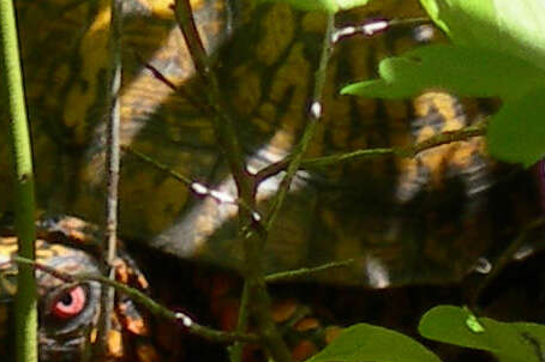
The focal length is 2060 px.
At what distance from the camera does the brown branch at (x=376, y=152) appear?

286 mm.

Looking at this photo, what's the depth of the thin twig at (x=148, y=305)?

279 mm.

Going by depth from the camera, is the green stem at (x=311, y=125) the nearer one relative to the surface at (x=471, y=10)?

No.

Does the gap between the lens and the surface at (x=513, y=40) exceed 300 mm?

No.

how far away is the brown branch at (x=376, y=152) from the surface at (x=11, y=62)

52 mm.

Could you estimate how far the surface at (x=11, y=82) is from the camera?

284 mm.

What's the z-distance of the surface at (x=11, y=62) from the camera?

283 mm.

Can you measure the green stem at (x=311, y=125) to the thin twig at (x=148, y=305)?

35 mm.

